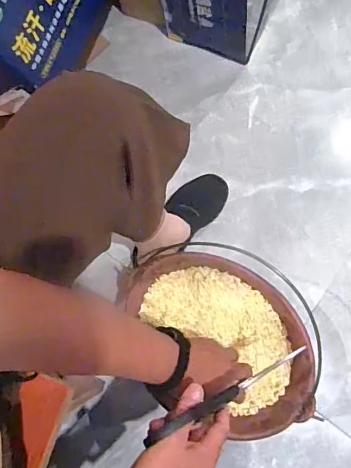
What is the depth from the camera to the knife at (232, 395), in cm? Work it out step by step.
Edge pixels: (146, 435), (302, 354)
True size across the view ≈ 18.7 cm
Size in the image = √((302 − 146)² + (435 − 354)²) = 176 px
Focal length ≈ 420 px
Depth = focal length × true size ÷ size in the image = 420 × 18.7 ÷ 176 = 44.6 cm
